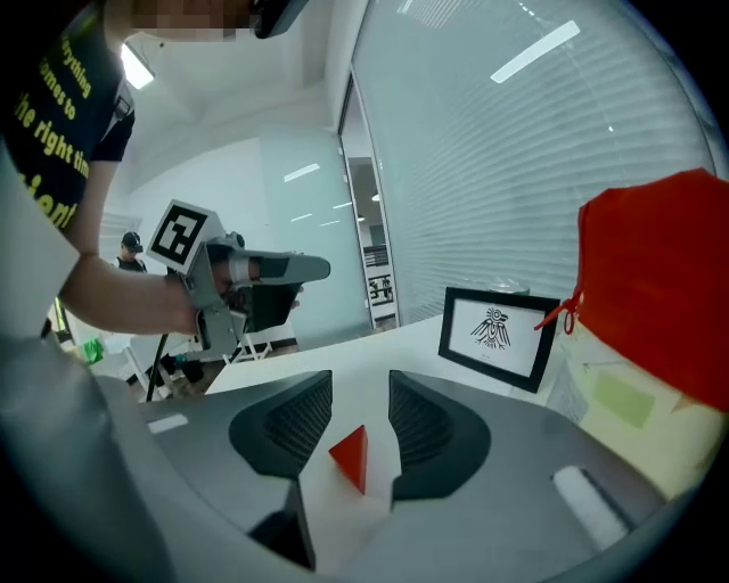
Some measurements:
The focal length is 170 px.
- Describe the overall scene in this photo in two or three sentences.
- A wide-angle view looks past a gripper's dark, ridged jaws onto a white table, with a red triangular piece, a black-framed bird drawing and a red drawstring bag in view. On the left, a person in a dark shirt with yellow lettering holds a device with a black-and-white marker cube on it. The room behind has glass partitions, bright ceiling lights and another person in a dark cap.
- Find the distance between the white table at pixel 341,383 and the camera.
- The white table at pixel 341,383 has a depth from the camera of 22.2 cm.
- How far is the spot at pixel 292,206 from me, looking through this camera?
- In this image, the depth of the spot at pixel 292,206 is roughly 157.0 cm.
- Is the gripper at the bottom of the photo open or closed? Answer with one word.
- Open
- Which is further off, the spot at pixel 468,338 or the spot at pixel 457,215?
- Checking the spot at pixel 468,338 against the spot at pixel 457,215, the farther from the camera turns out to be the spot at pixel 457,215.
- Give the depth of the spot at pixel 262,155 relative to the camera.
- Seen from the camera, the spot at pixel 262,155 lies at a depth of 137.7 cm.
